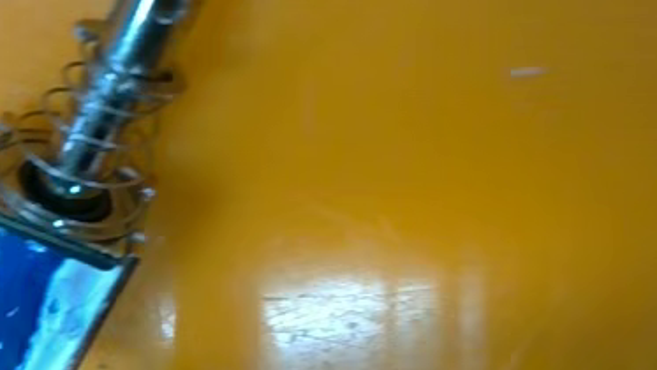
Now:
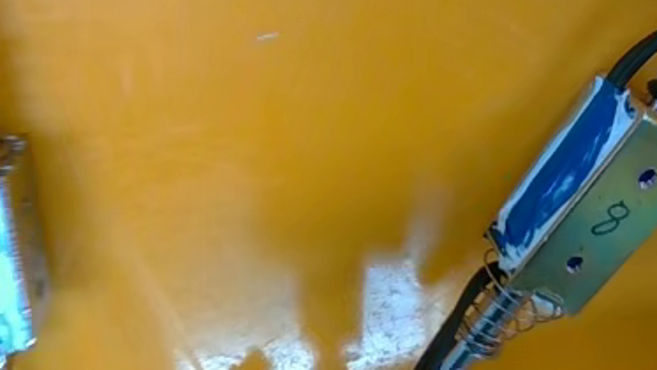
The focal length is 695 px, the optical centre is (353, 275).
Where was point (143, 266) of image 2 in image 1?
[269, 352]
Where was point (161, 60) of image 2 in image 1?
[361, 89]
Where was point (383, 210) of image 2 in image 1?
[607, 314]
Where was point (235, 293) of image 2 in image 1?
out of view
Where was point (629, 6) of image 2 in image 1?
out of view
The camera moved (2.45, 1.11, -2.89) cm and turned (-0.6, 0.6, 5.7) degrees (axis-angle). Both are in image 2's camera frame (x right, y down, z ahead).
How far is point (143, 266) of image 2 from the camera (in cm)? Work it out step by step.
Match in image 1: (269, 352)
Lens distortion: small
Without the rotation = (269, 352) rotated by (0.6, -0.6, -5.7) degrees = (269, 353)
Parallax in x = 269 - 143 = 126 px
Pixels from centre = 269 - 353 = -84 px
Depth = (focal length * move right - pixels from centre * move ahead) / parallax = (695 * 2.45 - (-84) * (-2.89)) / 126 = (1702.75 - 242.76) / 126 = 1459.99 / 126 = 11.6 cm
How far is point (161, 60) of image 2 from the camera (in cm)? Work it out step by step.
Match in image 1: (361, 89)
Lens distortion: small
Without the rotation = (361, 89) rotated by (0.6, -0.6, -5.7) degrees = (335, 82)
Parallax in x = 335 - 161 = 174 px
Pixels from centre = 335 - 353 = -18 px
Depth = (focal length * move right - pixels from centre * move ahead) / parallax = (695 * 2.45 - (-18) * (-2.89)) / 174 = (1702.75 - 52.02) / 174 = 1650.73 / 174 = 9.5 cm
